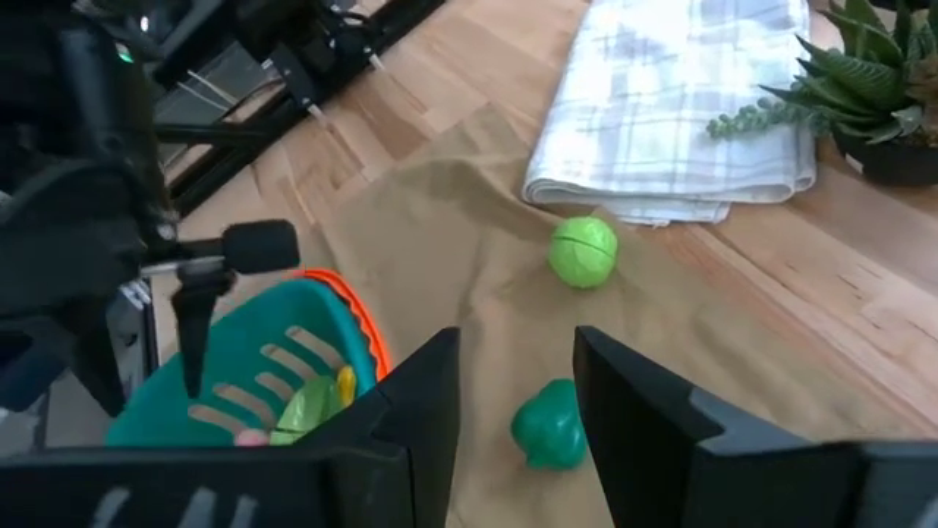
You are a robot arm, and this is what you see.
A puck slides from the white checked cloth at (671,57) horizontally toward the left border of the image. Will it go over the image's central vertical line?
Yes.

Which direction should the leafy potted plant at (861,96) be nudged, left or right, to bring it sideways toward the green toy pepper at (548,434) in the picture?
Left.

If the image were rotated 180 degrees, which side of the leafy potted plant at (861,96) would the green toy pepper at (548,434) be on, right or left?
Right.

